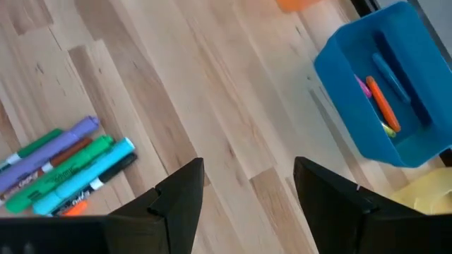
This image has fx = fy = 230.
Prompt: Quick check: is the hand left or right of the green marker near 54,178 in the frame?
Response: Right.

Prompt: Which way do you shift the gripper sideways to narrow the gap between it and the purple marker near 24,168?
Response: Left.

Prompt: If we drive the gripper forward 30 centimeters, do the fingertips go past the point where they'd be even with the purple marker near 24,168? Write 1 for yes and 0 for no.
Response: 1

